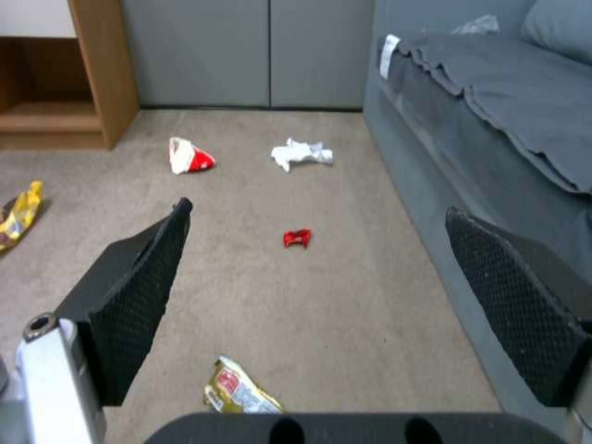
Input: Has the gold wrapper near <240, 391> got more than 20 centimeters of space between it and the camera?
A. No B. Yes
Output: B. Yes
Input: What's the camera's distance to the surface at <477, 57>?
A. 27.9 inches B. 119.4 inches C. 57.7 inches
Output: A. 27.9 inches
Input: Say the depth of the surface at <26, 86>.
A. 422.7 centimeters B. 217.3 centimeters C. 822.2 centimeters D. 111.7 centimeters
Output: D. 111.7 centimeters
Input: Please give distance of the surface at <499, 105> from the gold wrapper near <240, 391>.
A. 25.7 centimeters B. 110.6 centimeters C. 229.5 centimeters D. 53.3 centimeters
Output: D. 53.3 centimeters
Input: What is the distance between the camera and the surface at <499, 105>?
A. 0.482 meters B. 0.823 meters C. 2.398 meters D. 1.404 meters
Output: A. 0.482 meters
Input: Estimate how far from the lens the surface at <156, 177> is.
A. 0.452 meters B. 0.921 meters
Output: B. 0.921 meters
